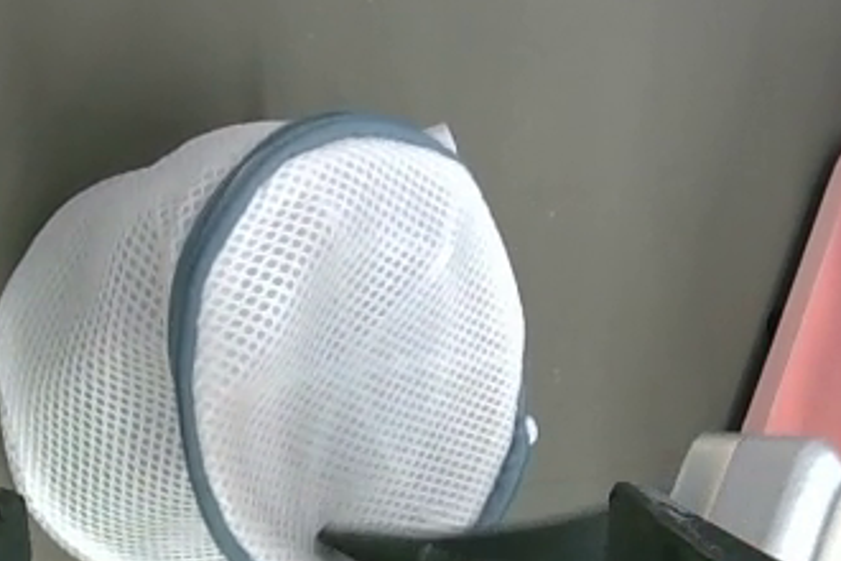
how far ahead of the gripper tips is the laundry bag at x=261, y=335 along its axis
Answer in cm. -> About 10.5 centimeters.
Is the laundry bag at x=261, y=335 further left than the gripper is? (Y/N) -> Y.
